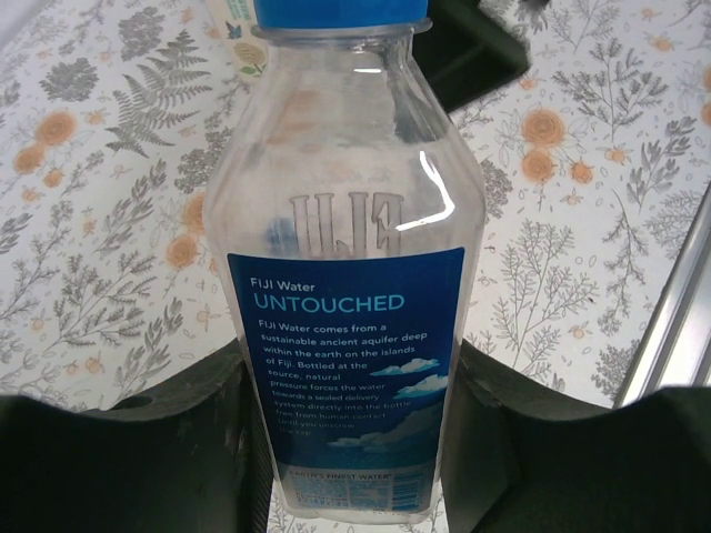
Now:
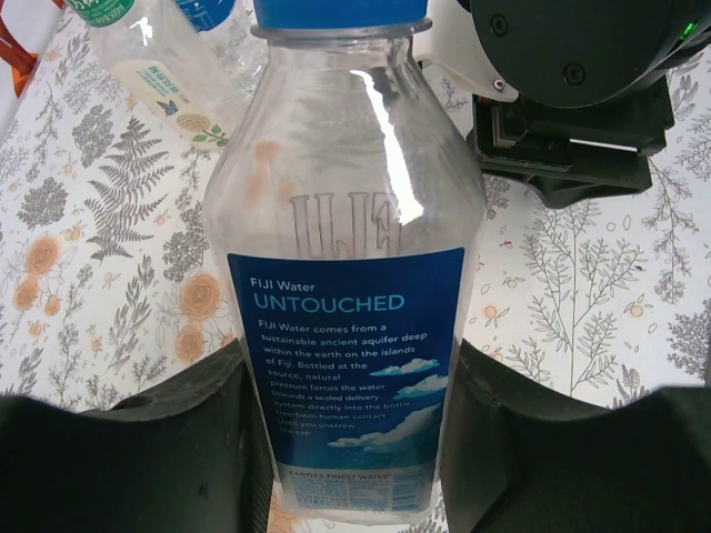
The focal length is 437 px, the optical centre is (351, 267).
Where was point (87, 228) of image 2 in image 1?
[109, 117]
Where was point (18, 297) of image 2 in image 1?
[19, 159]
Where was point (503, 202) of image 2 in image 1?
[498, 213]
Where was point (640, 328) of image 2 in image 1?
[577, 348]
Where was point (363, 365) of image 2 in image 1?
moved
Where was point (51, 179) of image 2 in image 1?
[85, 60]
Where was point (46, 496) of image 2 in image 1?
on the gripper
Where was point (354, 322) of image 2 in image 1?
moved
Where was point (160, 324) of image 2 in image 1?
[158, 226]
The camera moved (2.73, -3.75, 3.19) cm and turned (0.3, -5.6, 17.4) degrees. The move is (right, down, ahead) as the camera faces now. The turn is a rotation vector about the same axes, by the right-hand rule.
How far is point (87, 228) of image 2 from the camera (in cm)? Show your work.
In image 1: (109, 117)
Lens distortion: small
With the camera's turn undone = (109, 117) rotated by (-0.3, 5.6, -17.4) degrees = (131, 196)
Parallax in x = 131 - 87 = 44 px
Pixels from centre = 131 - 351 = -220 px
Depth = (focal length · move right - pixels from centre · move ahead) / parallax = (437 · 2.73 - (-220) · 3.19) / 44 = (1193.01 - (-701.8)) / 44 = 1894.81 / 44 = 43.1 cm
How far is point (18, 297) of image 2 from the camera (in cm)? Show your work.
In image 1: (19, 159)
Lens distortion: small
With the camera's turn undone = (19, 159) rotated by (-0.3, 5.6, -17.4) degrees = (67, 260)
Parallax in x = 67 - 18 = 49 px
Pixels from centre = 67 - 351 = -284 px
Depth = (focal length · move right - pixels from centre · move ahead) / parallax = (437 · 2.73 - (-284) · 3.19) / 49 = (1193.01 - (-905.96)) / 49 = 2098.97 / 49 = 42.8 cm
